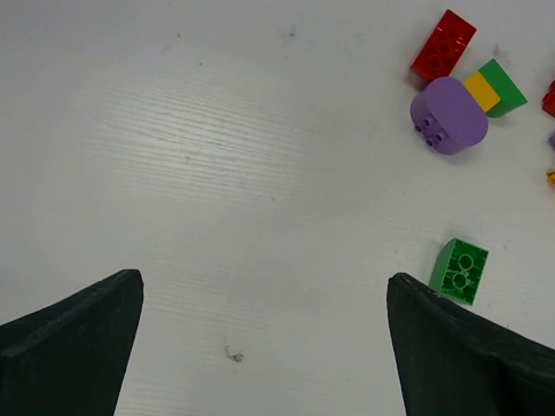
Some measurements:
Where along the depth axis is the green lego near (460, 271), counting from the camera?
359 mm
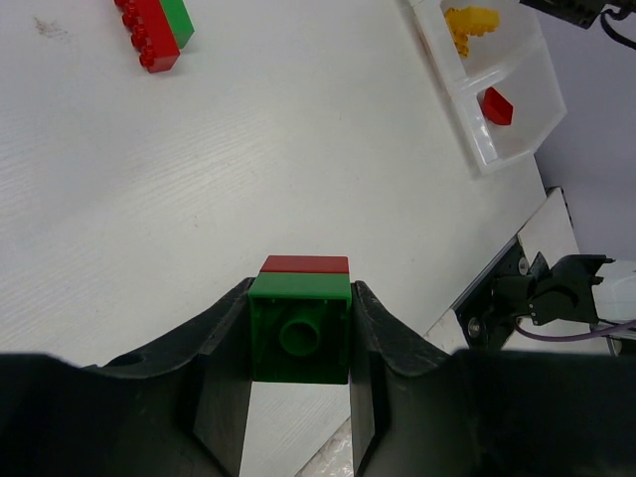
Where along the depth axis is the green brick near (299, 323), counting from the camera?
124 mm
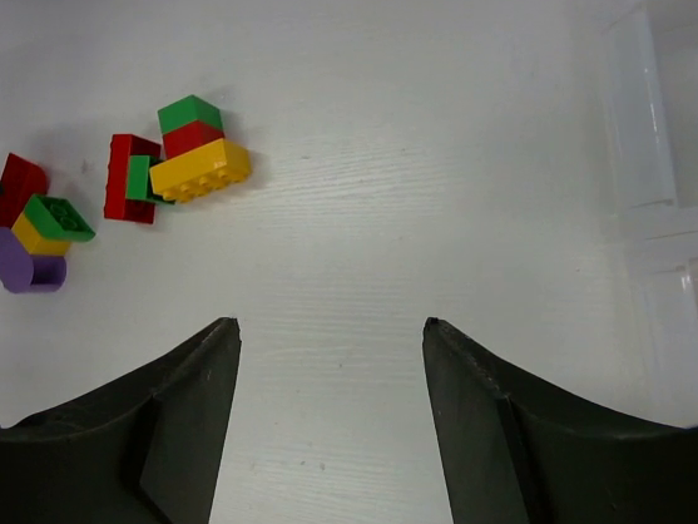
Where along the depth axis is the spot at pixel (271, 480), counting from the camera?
333 mm
